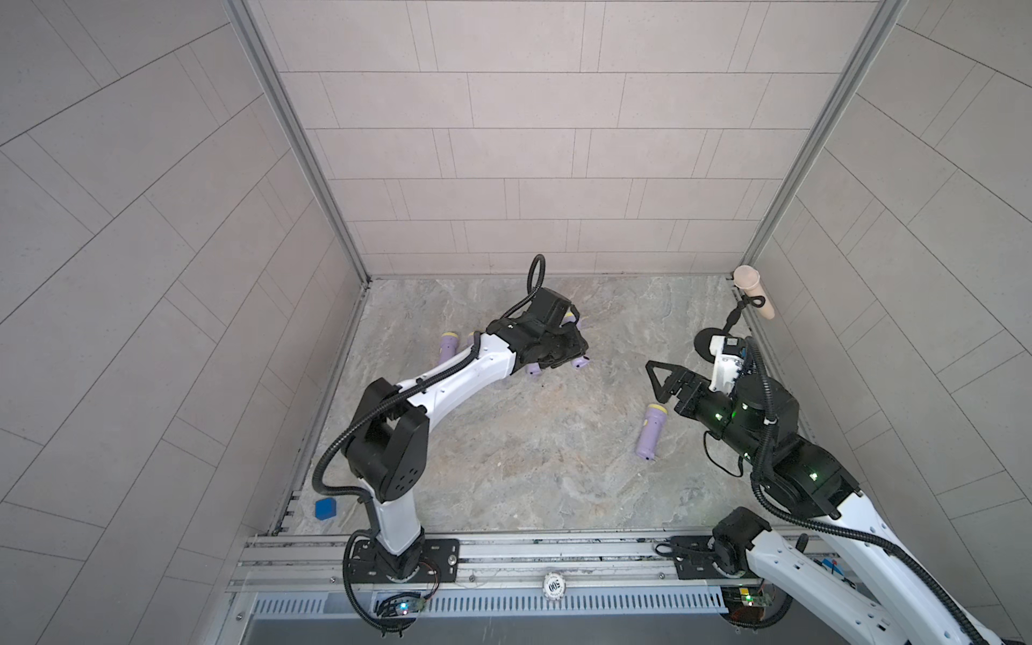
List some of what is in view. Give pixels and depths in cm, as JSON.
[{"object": "beige microphone on stand", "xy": [746, 277], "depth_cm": 82.3}]
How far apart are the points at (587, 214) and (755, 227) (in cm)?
47.4
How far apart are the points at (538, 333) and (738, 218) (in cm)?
75.5
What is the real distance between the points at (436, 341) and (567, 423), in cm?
40.9
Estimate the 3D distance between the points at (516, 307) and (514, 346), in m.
0.10
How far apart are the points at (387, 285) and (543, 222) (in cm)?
49.8
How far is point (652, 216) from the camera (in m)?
1.10
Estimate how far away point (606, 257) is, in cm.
120.2
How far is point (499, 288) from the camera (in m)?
1.18
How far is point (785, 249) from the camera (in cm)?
104.5
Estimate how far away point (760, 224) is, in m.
1.10
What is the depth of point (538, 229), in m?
1.12
